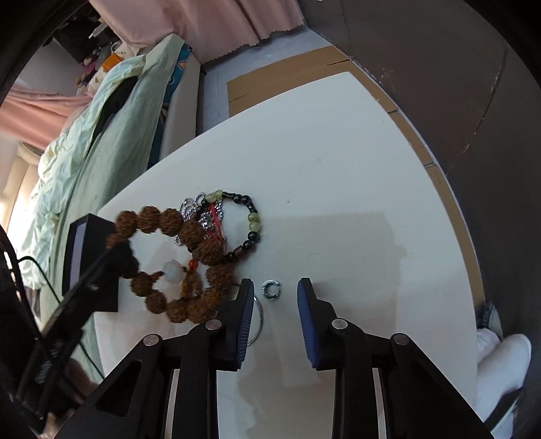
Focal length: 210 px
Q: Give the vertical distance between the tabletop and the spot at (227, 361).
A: Around 71 mm
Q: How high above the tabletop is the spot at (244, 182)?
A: Around 0 mm
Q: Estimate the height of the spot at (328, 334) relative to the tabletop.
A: Around 47 mm
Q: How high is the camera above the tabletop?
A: Around 131 mm
